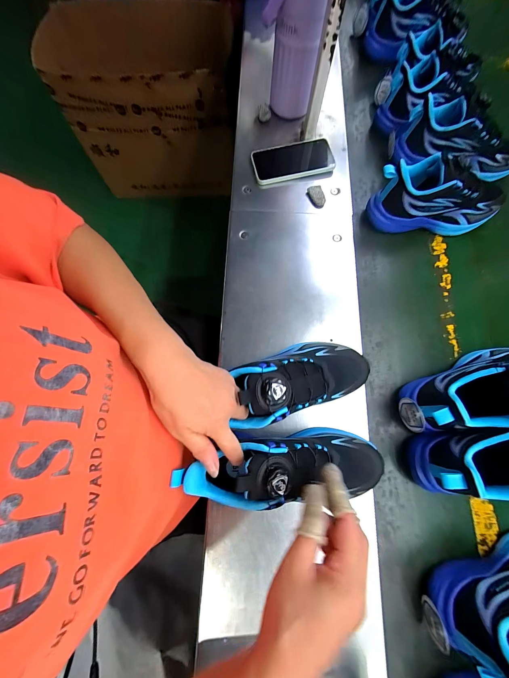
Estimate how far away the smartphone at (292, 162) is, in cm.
49.2
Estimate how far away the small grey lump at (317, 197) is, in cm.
47.7
